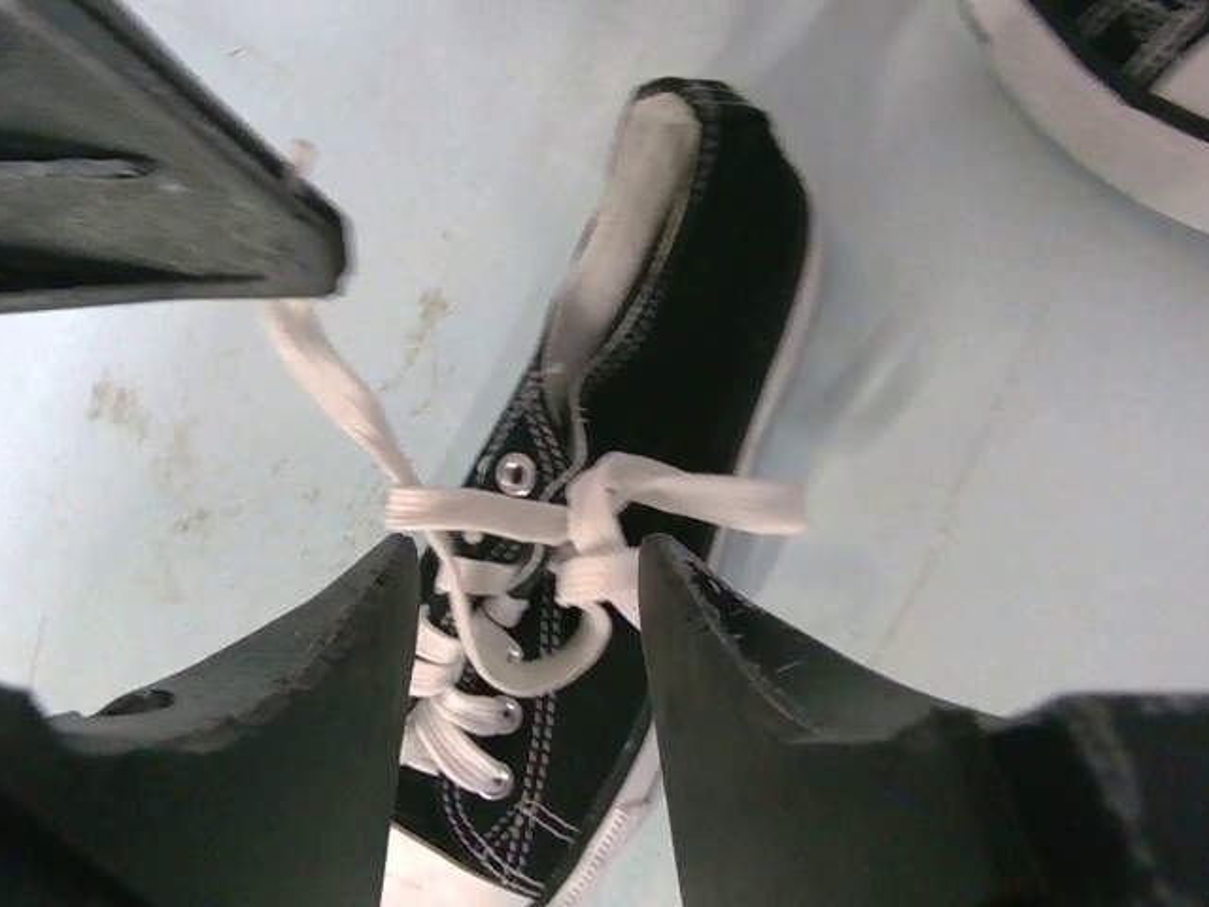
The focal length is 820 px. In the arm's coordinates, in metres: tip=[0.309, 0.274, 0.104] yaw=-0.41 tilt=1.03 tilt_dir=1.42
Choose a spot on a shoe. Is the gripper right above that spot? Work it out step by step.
Shoe: pixel (1164, 85)
Where the gripper would land: (583, 547)
Gap right in the image ≈ 0.120 m
Gap up in the image ≈ 0.097 m
Image right, in the arm's axes = (cos(yaw), sin(yaw)) = (cos(-0.41), sin(-0.41)) = (0.917, -0.399)
Image up, in the arm's axes = (-sin(yaw), cos(yaw)) = (0.399, 0.917)
Move = gap right × image right + gap up × image up = 0.120 × (0.917, -0.399) + 0.097 × (0.399, 0.917) = (0.149, 0.041) m
New position = tip + move = (0.309, 0.274) + (0.149, 0.041) = (0.458, 0.315) m
Distance to move = √(0.149² + 0.041²) = 0.155 m
Lined up (within 0.02 m)? 0.155 ≥ 0.02, so no
